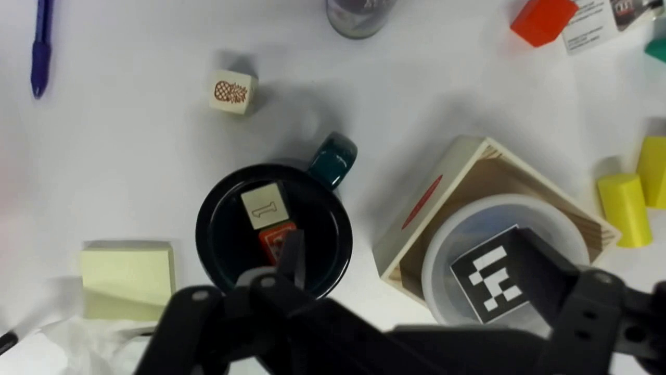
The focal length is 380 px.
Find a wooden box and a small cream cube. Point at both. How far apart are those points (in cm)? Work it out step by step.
Wooden box: at (416, 229), depth ≈ 28.0 cm
Small cream cube: at (232, 92), depth ≈ 29.1 cm
Difference across the image ≈ 17.2 cm
Depth difference = 29.1 - 28.0 = 1.1 cm
Straight-line distance = √(difference across the image² + depth difference²) = √(17.2² + 1.1²) = 17.2 cm
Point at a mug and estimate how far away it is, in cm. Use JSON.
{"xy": [339, 229], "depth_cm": 26.0}
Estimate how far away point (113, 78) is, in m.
0.320
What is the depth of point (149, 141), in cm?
32.9
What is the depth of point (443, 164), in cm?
32.0
